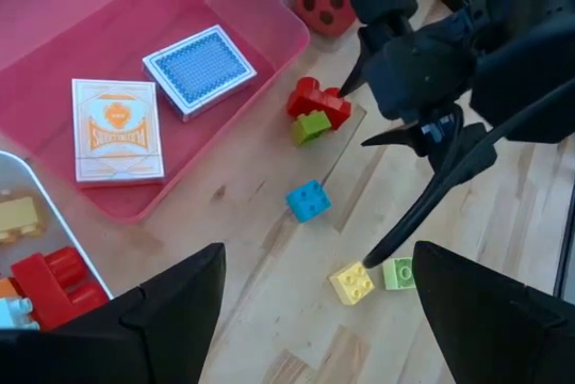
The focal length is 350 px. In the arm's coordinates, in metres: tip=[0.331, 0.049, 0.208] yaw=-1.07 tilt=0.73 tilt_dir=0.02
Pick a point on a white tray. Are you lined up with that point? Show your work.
White tray: at (12, 172)
Going straight down, the gripper lands at: (209, 281)
Gap right in the picture ≈ -0.143 m
Gap up in the picture ≈ 0.066 m
Picture right, in the arm's axes = (cos(yaw), sin(yaw)) = (cos(-1.07), sin(-1.07)) = (0.480, -0.877)
Picture up, in the arm's axes = (-sin(yaw), cos(yaw)) = (0.877, 0.480)
Move = gap right × picture right + gap up × picture up = -0.143 × (0.480, -0.877) + 0.066 × (0.877, 0.480) = (-0.011, 0.157) m
Goal = tip + move = (0.331, 0.049) + (-0.011, 0.157) = (0.320, 0.206) m
Length of the move = √((-0.011)² + 0.157²) = 0.157 m
Lined up (within 0.02 m)? 0.157 ≥ 0.02, so no
